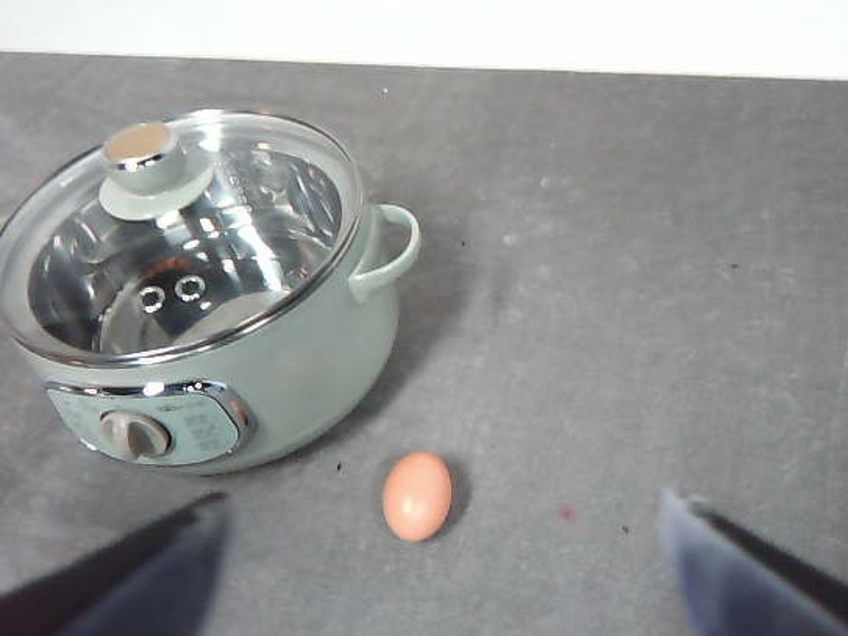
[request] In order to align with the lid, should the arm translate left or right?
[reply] left
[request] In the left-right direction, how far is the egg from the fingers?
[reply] left 0.025m
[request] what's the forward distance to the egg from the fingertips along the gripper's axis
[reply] 0.261m
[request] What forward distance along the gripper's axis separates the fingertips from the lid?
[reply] 0.396m
